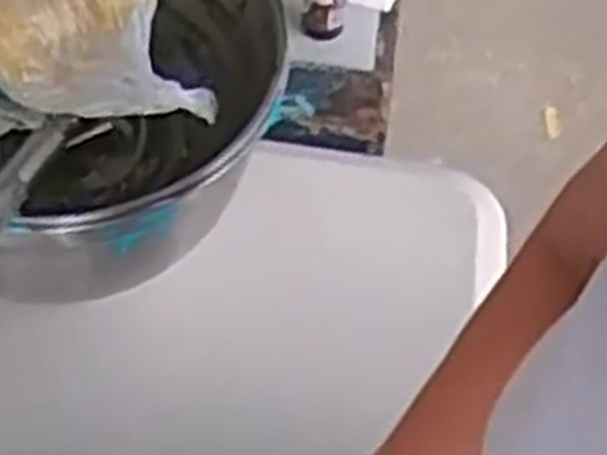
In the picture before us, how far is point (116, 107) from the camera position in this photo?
0.593 metres

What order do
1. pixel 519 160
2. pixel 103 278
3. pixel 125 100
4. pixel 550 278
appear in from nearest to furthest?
pixel 550 278, pixel 125 100, pixel 103 278, pixel 519 160

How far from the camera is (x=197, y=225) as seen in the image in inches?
26.26

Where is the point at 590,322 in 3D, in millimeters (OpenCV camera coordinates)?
(76, 25, 322)

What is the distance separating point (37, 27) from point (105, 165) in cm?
11.3

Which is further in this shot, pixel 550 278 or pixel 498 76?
pixel 498 76

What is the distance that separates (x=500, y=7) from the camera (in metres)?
2.089

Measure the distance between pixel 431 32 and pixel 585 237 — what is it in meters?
1.605

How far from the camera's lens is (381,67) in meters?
0.881

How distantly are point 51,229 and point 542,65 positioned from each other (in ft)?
5.314

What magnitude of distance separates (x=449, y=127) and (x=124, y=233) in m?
1.450

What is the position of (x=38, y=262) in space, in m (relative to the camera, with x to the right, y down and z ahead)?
(-0.138, 0.018, 0.614)

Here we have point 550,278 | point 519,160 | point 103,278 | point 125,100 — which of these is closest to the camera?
point 550,278

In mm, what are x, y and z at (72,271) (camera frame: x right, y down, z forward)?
(-124, 24, 634)

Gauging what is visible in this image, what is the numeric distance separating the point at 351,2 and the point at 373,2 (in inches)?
0.80

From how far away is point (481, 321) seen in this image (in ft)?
1.609

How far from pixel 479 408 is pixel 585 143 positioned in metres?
1.608

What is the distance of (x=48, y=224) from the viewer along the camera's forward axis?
573 mm

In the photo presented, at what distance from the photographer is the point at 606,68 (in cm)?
210.8

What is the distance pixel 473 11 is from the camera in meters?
2.063

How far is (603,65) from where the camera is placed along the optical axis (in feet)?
6.957

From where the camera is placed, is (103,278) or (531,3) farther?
(531,3)

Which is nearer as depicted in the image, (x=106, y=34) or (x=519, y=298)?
(x=519, y=298)
